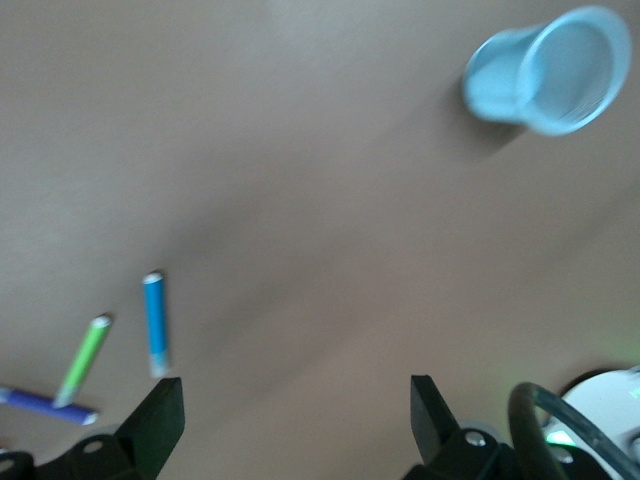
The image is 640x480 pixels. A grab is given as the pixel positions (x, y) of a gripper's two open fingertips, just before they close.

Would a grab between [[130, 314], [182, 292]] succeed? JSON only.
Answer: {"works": true}

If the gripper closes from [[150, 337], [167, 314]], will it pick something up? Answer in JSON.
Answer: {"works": false, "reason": "too_narrow"}

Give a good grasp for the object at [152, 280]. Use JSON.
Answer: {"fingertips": [[141, 326], [175, 326]]}

